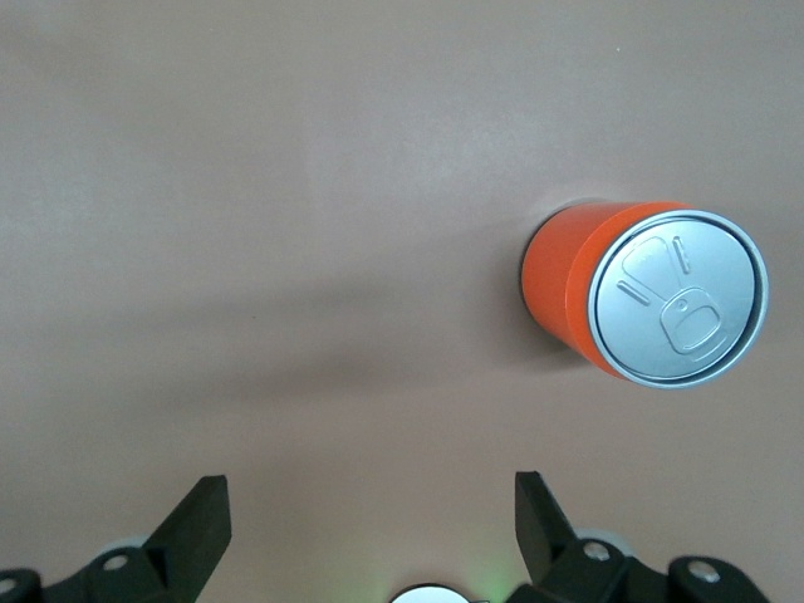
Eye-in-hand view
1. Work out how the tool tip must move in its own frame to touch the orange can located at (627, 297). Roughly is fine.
right by 21 centimeters, then up by 3 centimeters, then forward by 27 centimeters
